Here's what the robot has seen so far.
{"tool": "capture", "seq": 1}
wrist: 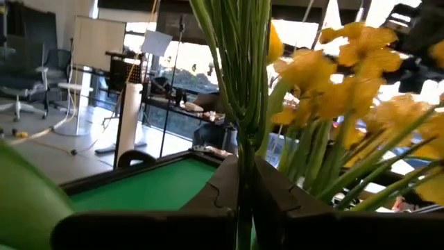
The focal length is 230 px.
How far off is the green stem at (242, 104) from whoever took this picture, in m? 0.09 metres
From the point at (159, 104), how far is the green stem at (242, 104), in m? 2.22 metres
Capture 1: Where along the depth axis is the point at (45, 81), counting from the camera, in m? 3.35 metres
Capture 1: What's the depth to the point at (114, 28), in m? 3.66 metres
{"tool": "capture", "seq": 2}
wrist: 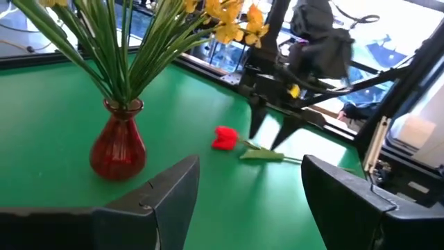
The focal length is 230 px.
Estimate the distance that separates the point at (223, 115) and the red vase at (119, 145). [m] 0.33 metres
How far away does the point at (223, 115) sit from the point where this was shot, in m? 0.57 metres
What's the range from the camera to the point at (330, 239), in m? 0.07 metres
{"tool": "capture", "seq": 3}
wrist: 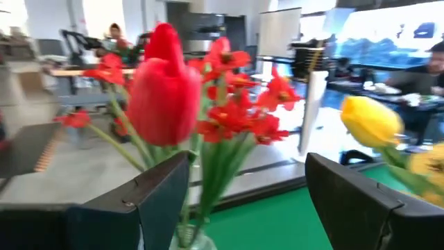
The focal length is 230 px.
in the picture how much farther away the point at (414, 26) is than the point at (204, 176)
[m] 2.38 metres
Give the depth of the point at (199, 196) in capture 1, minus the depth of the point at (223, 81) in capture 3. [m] -0.14 metres
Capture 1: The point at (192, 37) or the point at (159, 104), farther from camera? The point at (192, 37)
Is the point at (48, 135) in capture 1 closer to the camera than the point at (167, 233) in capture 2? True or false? False
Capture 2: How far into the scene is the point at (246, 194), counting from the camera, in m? 0.36 metres
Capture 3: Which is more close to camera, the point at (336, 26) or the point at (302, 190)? The point at (302, 190)
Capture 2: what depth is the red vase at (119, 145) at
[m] 0.27 metres
